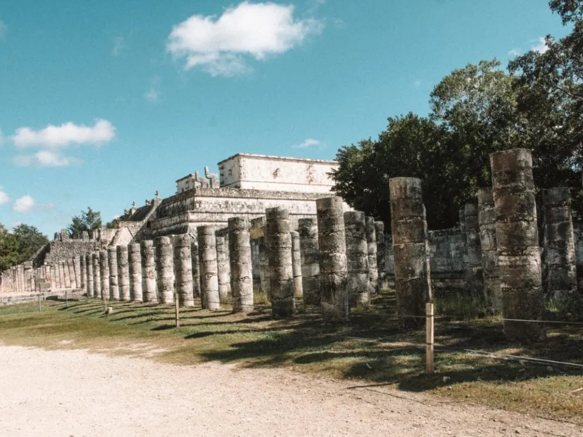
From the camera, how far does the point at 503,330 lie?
8.80 metres

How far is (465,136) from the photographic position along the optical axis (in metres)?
27.6

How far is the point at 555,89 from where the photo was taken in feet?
62.6

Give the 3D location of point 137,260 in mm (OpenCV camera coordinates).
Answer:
(-7265, 1994, 25125)

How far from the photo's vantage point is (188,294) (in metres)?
19.2

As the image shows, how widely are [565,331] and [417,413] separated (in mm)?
4771

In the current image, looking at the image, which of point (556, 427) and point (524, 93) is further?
point (524, 93)

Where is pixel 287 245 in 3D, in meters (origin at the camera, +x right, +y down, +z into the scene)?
(-0.12, 0.72, 14.30)

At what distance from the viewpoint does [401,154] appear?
30.5 m

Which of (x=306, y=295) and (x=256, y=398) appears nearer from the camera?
(x=256, y=398)

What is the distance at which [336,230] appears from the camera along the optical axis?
12.4 meters

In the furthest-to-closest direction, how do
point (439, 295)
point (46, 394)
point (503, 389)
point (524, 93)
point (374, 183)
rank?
point (374, 183)
point (524, 93)
point (439, 295)
point (46, 394)
point (503, 389)

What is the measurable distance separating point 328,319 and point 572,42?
43.5ft

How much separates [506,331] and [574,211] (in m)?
18.1

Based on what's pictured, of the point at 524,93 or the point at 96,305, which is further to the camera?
the point at 96,305

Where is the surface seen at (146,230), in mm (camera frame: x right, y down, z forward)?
(-9954, 790, 36532)

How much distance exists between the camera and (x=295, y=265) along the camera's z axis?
1983 cm

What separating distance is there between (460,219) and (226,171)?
1192 inches

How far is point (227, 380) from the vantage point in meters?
7.46

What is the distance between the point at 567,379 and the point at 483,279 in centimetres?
730

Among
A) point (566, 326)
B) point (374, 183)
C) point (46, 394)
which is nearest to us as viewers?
point (46, 394)

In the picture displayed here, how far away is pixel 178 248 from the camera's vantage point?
1919 cm

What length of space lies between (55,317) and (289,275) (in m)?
10.2
